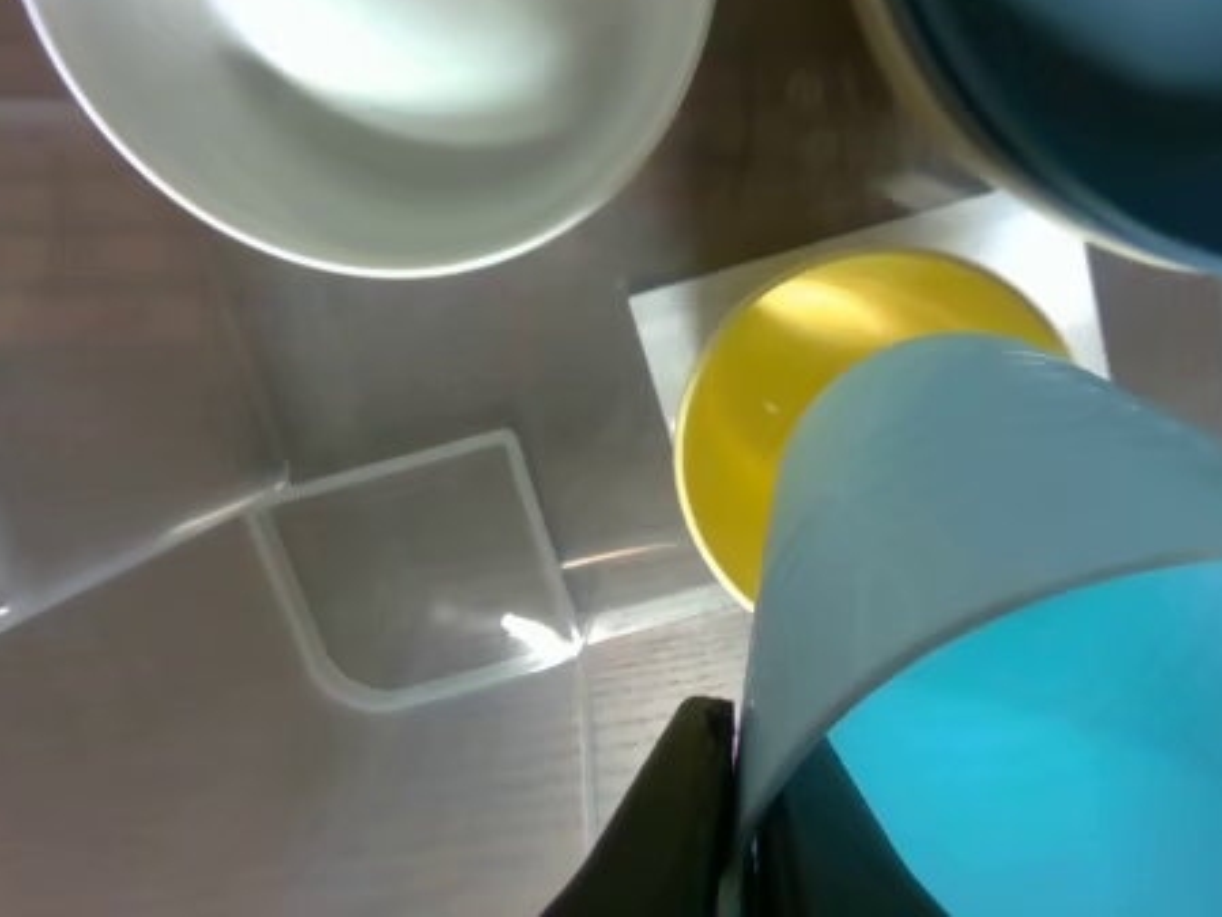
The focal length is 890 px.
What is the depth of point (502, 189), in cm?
19.7
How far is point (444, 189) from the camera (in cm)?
20.0
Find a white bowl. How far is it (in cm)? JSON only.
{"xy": [371, 180], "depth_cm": 19.7}
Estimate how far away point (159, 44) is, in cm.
17.4
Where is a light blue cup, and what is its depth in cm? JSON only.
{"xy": [1163, 703], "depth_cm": 13.0}
